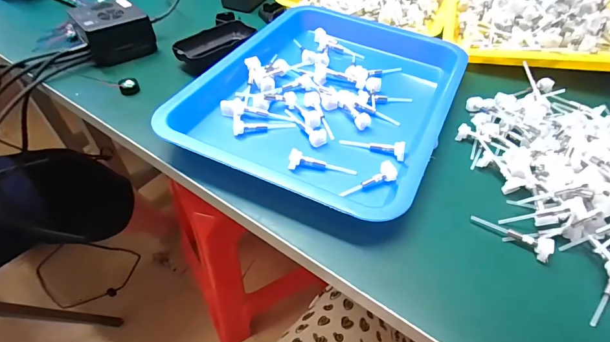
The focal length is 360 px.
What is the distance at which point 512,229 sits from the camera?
0.312 meters

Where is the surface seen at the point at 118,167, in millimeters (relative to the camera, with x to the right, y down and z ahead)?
(-546, -10, 1093)

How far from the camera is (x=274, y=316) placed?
0.923m

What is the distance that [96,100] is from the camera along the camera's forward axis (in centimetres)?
42.7

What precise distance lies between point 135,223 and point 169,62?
0.802 metres

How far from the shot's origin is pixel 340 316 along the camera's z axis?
1.648 ft

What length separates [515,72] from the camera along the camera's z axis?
481mm

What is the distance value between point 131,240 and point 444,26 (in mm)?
1061

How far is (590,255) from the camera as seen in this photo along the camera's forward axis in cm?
29.0

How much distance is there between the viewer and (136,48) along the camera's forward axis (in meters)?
0.495

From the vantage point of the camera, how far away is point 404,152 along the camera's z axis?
0.365 metres

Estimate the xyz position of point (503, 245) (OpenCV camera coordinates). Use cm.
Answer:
(17.6, 6.6, 30.6)

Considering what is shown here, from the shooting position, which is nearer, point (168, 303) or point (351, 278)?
point (351, 278)

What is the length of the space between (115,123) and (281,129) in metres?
0.181

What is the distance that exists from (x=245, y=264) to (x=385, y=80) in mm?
523

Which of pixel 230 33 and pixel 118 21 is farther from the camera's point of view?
pixel 230 33

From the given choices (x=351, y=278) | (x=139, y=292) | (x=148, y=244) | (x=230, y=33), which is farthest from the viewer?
(x=148, y=244)

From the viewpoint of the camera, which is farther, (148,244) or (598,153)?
(148,244)

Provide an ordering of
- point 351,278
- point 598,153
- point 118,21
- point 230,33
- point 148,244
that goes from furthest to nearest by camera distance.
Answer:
point 148,244
point 230,33
point 118,21
point 598,153
point 351,278

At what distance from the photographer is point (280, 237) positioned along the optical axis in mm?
302

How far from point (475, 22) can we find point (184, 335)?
1.021 m

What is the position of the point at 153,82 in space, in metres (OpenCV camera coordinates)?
(-0.188, -0.110, 0.466)

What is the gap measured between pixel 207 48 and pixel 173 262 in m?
0.833
